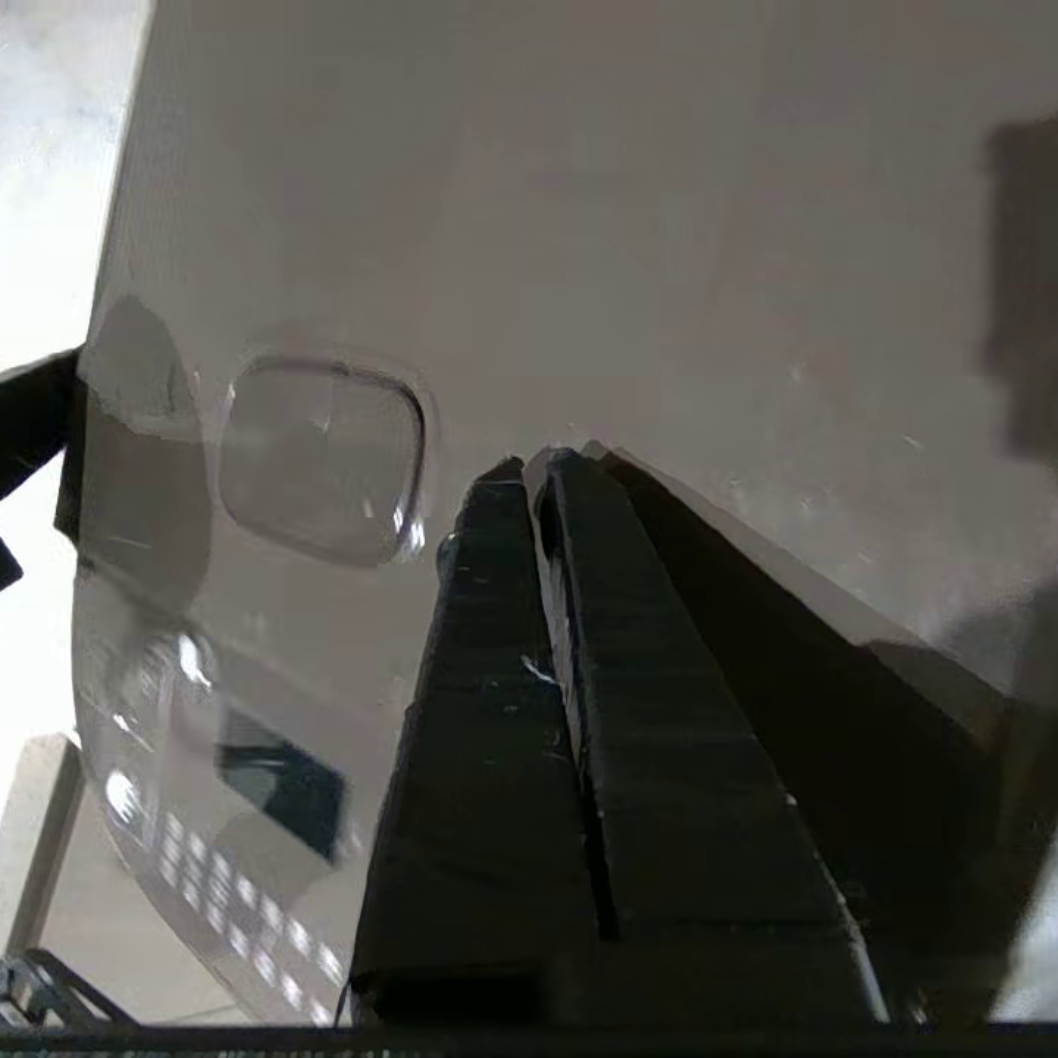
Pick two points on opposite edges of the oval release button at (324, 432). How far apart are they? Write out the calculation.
Physical span ≈ 4.2 cm
Edge pixels: (313, 557), (332, 358)
Span in the image = √((332 − 313)² + (557 − 358)²) = 200 px
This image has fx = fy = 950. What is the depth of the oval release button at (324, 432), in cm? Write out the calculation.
Distance from the camera = focal length × physical span / span in the image = 950 × 4.2 / 200 = 19.9 cm
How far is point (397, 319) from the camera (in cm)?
18.7
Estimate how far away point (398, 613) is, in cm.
17.7
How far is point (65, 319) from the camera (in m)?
0.676
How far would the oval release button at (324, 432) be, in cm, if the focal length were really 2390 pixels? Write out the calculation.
Distance from the camera = focal length × physical span / span in the image = 2390 × 4.2 / 200 = 50.2 cm
